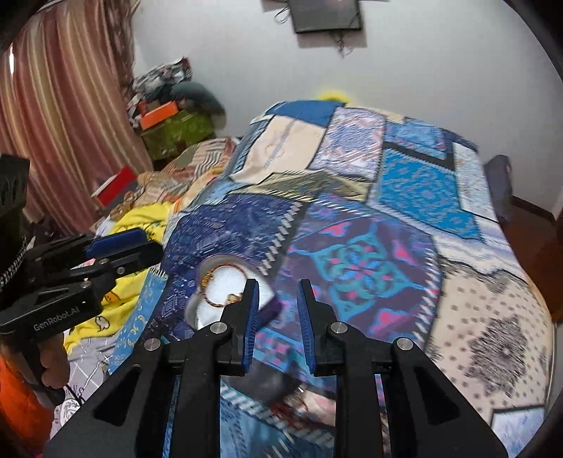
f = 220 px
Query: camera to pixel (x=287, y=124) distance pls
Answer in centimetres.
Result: Around 59.0 cm
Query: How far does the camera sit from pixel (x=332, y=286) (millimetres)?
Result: Around 228 mm
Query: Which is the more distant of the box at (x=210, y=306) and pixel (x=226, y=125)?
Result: Pixel (x=226, y=125)
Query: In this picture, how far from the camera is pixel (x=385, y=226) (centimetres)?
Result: Around 26.8 cm
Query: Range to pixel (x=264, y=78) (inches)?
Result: Around 47.5 in
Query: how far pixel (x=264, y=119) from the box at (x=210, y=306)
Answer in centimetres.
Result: Around 58.6 cm
